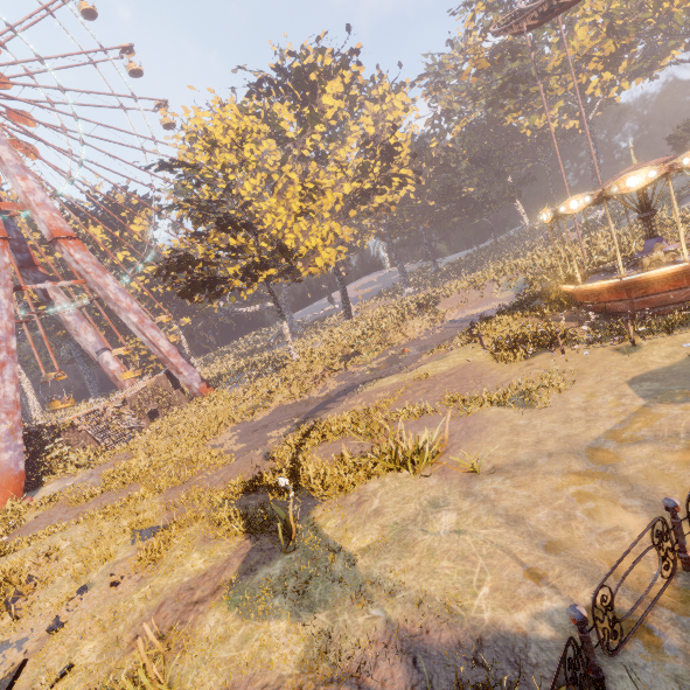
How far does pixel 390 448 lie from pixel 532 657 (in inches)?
214

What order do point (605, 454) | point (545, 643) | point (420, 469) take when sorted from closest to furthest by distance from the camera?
point (545, 643)
point (605, 454)
point (420, 469)

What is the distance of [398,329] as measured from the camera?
33.7m

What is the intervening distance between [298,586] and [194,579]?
8.86 feet

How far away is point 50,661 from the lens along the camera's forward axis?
22.2 feet

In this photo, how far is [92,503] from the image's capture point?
15.2 metres

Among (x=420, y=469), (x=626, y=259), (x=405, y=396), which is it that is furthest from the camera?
(x=626, y=259)

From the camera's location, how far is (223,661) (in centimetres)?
550

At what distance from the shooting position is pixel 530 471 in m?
7.42

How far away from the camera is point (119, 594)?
7.96 metres

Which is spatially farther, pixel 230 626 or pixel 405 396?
pixel 405 396

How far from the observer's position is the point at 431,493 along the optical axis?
303 inches

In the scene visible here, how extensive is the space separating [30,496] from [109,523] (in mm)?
13293

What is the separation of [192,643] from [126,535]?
6.25 meters

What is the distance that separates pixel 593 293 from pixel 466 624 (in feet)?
54.2

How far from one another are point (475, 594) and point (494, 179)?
62.5 m

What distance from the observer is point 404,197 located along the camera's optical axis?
65.5m

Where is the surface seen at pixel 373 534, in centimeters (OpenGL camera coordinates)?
(53, -362, -704)

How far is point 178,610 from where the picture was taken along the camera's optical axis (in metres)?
6.89

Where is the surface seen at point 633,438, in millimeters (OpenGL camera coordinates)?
(5668, -1844, -7341)

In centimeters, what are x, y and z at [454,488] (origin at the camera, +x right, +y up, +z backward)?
(225, -295, -759)

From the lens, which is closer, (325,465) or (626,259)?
(325,465)

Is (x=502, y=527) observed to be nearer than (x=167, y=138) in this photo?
Yes
